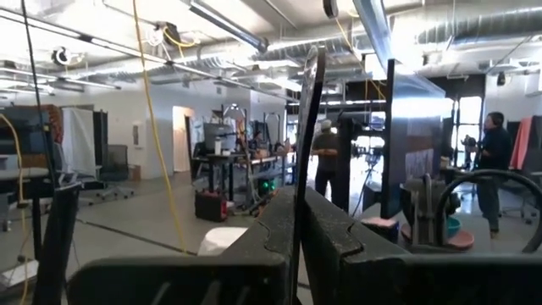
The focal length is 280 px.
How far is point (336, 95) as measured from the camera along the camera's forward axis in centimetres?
506.8

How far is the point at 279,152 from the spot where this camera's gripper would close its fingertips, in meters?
4.976

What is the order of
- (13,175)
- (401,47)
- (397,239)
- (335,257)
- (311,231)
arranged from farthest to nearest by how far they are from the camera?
(401,47), (13,175), (397,239), (311,231), (335,257)

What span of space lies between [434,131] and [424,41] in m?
2.984

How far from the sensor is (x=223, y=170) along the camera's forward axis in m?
4.414

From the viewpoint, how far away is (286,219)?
75 mm

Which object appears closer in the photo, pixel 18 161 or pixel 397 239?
pixel 397 239

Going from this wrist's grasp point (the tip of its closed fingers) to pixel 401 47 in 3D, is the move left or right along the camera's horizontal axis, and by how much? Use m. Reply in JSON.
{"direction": "right", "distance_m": 1.659}

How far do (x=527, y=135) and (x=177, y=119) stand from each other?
591.4 cm

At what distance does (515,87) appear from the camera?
446.9 centimetres

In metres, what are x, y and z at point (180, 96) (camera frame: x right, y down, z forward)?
(-1.864, -1.194, 5.517)

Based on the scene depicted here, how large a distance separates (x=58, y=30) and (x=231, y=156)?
2.548 metres

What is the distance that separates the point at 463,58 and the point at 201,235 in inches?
184.64

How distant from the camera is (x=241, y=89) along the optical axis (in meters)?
5.525

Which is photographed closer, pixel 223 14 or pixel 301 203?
pixel 301 203

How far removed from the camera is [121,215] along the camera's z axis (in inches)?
164.06

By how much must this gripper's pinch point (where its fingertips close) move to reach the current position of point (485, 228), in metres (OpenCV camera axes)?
(0.754, 0.243, 0.866)

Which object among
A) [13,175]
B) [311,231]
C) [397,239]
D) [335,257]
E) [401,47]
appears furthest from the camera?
[401,47]

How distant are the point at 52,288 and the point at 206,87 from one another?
14.578 ft

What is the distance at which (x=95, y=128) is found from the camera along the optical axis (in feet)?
17.588

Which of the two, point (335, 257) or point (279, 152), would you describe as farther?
point (279, 152)

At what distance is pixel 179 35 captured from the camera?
15.025 feet

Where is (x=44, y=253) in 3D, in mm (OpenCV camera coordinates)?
(-1400, 601, 1659)

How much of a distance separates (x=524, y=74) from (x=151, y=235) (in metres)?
6.168

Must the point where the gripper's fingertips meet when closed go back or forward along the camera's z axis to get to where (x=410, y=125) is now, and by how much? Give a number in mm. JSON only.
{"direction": "forward", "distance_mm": 714}

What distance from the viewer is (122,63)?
17.068 ft

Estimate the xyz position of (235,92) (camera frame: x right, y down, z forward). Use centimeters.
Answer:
(-75.5, -126.4, 553.9)
